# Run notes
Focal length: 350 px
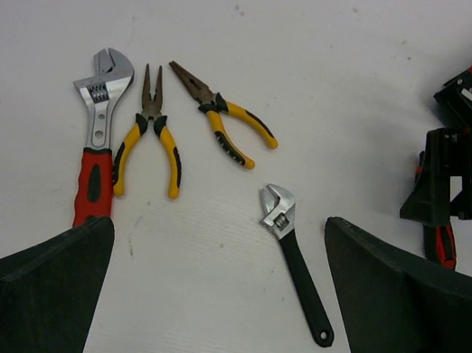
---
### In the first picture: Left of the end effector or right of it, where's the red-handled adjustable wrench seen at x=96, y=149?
left

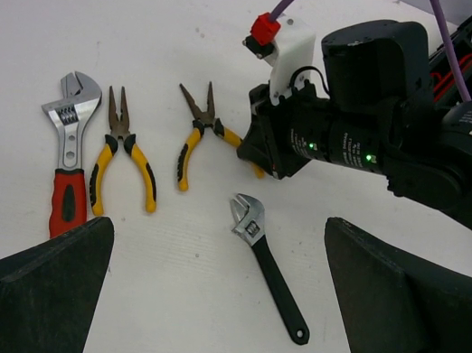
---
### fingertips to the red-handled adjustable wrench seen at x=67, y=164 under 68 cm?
Yes.

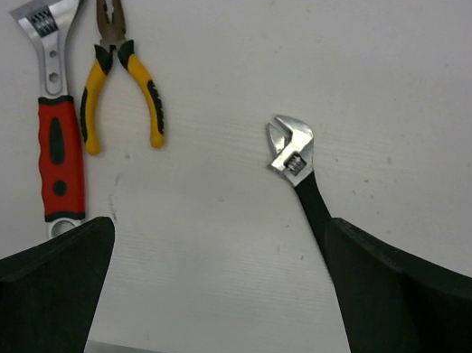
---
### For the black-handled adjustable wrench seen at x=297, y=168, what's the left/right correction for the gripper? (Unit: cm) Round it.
6 to the right

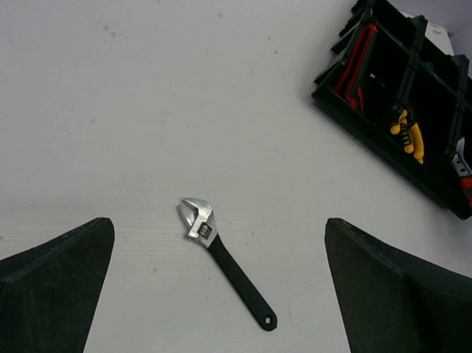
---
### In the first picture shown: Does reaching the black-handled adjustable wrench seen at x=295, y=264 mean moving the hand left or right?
right

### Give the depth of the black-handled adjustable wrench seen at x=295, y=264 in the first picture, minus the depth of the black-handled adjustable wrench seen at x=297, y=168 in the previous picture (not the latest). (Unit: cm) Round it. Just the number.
8

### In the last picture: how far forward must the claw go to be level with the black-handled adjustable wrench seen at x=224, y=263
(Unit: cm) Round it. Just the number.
11

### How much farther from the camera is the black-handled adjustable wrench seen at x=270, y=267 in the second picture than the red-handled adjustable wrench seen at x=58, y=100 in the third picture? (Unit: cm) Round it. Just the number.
12

